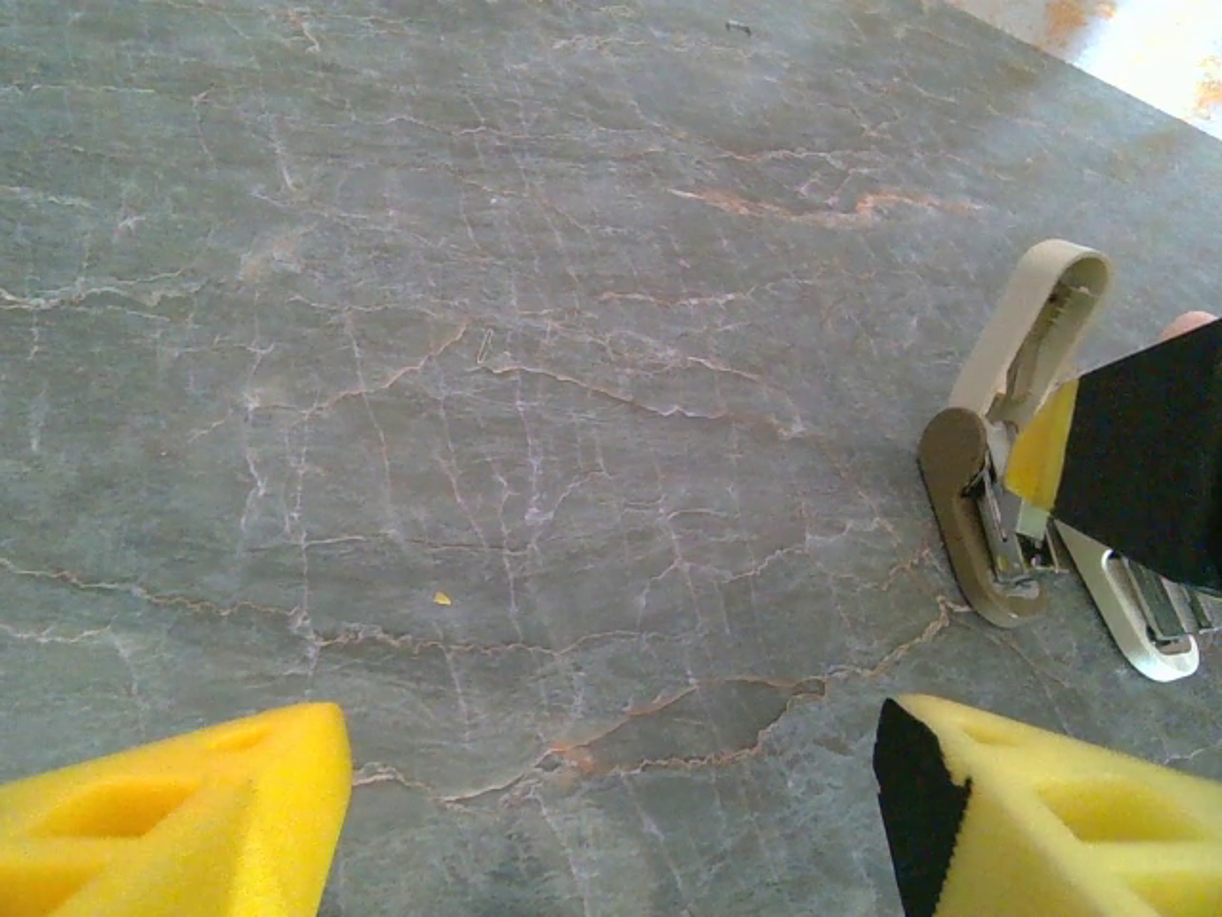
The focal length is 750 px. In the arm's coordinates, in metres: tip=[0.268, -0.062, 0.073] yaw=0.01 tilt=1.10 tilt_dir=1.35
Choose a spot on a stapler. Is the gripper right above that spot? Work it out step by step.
Stapler: pixel (1007, 549)
Going straight down, the gripper lands at: (479, 818)
Error right in the image: about 0.145 m
Error up in the image: about 0.077 m
Image right, in the arm's axes = (cos(yaw), sin(yaw)) = (cos(0.01), sin(0.01)) = (1.000, 0.010)
Image up, in the arm's axes = (-sin(yaw), cos(yaw)) = (-0.010, 1.000)
Move = error right * image right + error up * image up = 0.145 * (1.000, 0.010) + 0.077 * (-0.010, 1.000) = (0.144, 0.078) m
New position = tip + move = (0.268, -0.062) + (0.144, 0.078) = (0.412, 0.016) m
Length of the move = sqrt(0.144^2 + 0.078^2) = 0.164 m
Lined up (within 0.02 m)? 0.164 >= 0.02, so no
